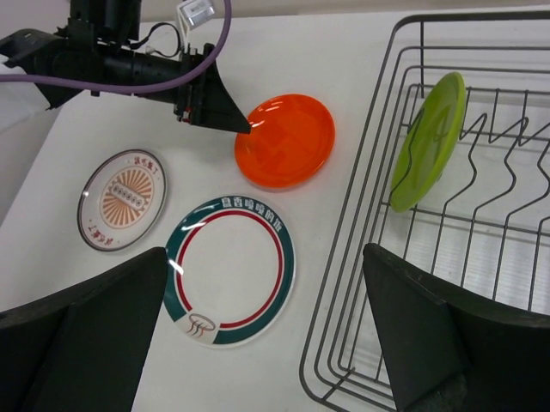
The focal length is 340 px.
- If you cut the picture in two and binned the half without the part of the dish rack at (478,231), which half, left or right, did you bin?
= left
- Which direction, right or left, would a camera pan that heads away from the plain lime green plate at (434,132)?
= left
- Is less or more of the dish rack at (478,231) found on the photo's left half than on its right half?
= less
